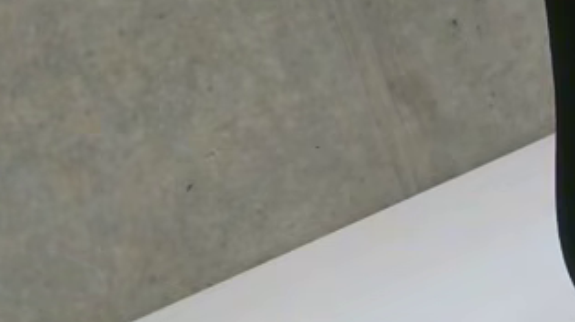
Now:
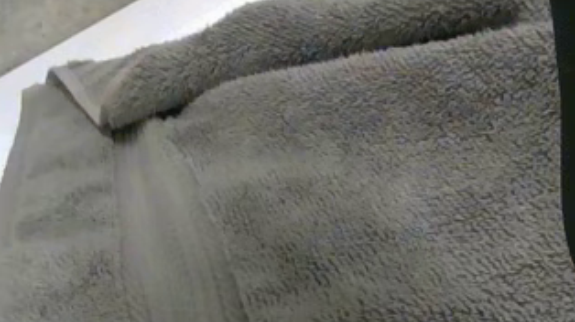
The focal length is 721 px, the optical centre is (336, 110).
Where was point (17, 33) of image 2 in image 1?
[273, 231]
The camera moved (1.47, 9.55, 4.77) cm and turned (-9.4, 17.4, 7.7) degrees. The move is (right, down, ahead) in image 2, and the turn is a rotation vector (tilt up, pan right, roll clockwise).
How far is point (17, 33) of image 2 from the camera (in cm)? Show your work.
Match in image 1: (273, 231)
Lens distortion: small
Without the rotation = (273, 231) rotated by (9.4, -17.4, -7.7) degrees = (52, 139)
Parallax in y = 139 - 33 = 106 px
Pixels from centre = 139 - 110 = 29 px
Depth = (focal length × move down - pixels from centre × move ahead) / parallax = (721 × 9.55 - 29 × 4.77) / 106 = (6885.55 - 138.33) / 106 = 6747.22 / 106 = 63.7 cm
